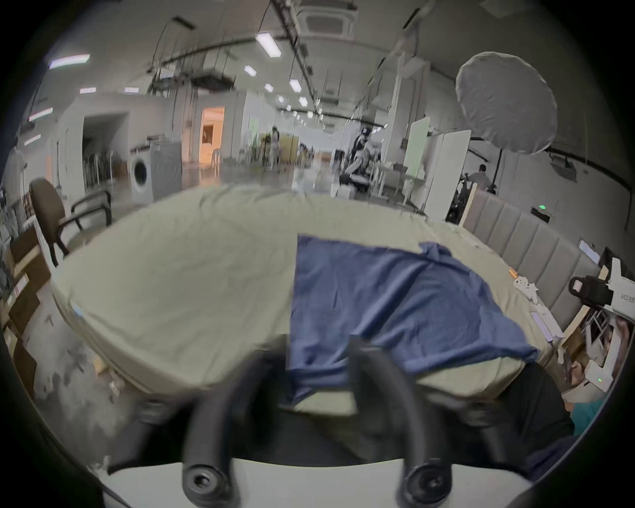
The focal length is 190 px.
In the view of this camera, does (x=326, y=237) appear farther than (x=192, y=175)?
No

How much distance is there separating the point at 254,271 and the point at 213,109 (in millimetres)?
8034

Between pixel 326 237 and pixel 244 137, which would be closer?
pixel 326 237

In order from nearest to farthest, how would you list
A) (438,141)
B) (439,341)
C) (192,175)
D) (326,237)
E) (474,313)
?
(439,341)
(474,313)
(326,237)
(438,141)
(192,175)

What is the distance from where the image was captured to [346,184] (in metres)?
3.984

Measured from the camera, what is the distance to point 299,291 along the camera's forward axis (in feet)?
1.195

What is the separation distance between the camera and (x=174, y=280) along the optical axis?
0.320m

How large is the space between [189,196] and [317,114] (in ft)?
24.906

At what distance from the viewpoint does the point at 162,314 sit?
247mm

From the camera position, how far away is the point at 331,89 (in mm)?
5694

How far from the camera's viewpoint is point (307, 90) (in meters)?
5.662

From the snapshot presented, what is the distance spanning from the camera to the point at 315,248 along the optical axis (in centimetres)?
51.7

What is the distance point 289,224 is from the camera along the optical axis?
0.653 m

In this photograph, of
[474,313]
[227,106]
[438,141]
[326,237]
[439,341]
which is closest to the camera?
[439,341]

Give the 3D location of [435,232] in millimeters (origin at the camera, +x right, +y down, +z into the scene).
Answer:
(655, -122, 912)

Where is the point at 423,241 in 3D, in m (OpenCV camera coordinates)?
(0.467, -0.060, 0.748)

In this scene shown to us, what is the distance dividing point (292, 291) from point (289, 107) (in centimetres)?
826.5

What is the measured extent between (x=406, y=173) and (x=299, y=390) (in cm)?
447.8

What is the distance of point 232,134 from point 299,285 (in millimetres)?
7502

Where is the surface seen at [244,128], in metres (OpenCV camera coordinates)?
(-2.683, -4.634, 5.561)

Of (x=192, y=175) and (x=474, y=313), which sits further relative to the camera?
(x=192, y=175)

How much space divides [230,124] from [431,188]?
6.835 meters

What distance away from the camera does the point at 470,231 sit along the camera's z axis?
1.112 metres
